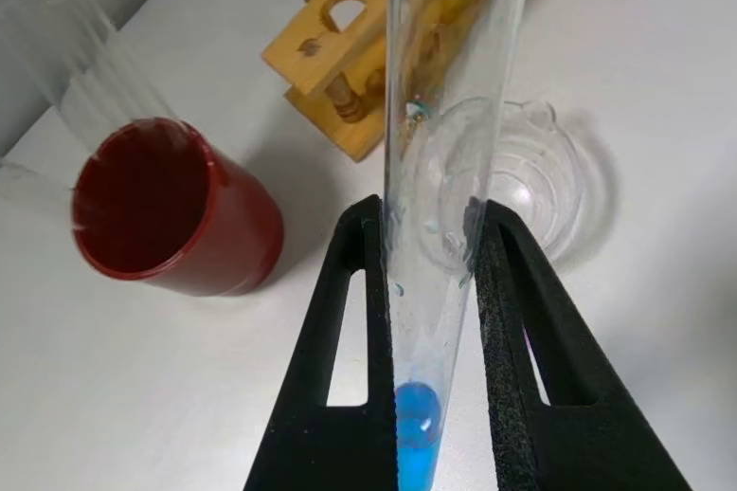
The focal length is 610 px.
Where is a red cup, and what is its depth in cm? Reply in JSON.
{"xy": [174, 213], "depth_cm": 34.9}
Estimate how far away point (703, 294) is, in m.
0.292
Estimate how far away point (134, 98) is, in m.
0.424
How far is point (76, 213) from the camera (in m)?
0.301
